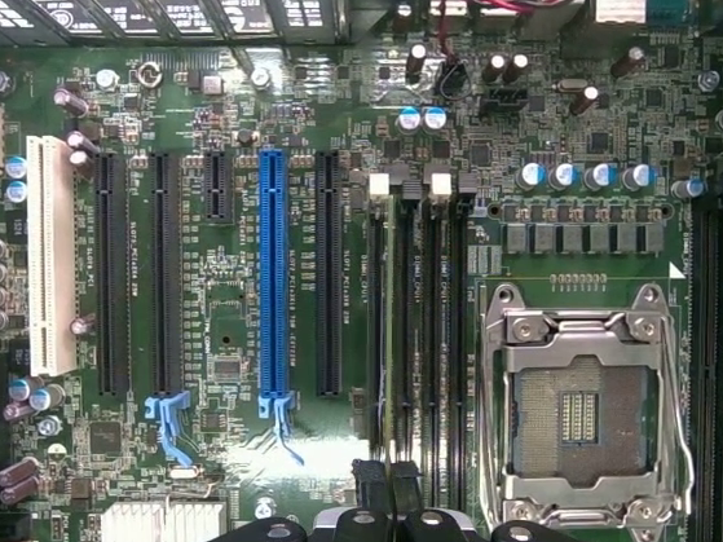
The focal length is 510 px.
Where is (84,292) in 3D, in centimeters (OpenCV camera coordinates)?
(-10.6, 0.8, 19.4)

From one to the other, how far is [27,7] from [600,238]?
21.5 centimetres

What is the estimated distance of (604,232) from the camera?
0.628ft

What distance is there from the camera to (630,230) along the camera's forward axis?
191 millimetres

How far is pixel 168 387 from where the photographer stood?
18.9cm

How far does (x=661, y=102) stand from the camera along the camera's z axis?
197mm

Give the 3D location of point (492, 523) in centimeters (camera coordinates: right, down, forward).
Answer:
(5.0, 9.7, 19.2)

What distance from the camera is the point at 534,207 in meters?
0.195

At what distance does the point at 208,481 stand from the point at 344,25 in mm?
178

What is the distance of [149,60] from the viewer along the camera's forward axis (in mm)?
196

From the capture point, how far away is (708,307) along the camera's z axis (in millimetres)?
194

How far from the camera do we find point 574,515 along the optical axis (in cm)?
19.0

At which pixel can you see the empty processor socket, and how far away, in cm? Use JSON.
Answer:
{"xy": [582, 413], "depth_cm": 19.3}

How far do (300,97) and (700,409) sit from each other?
0.195 meters

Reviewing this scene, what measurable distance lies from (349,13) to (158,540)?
8.09 inches
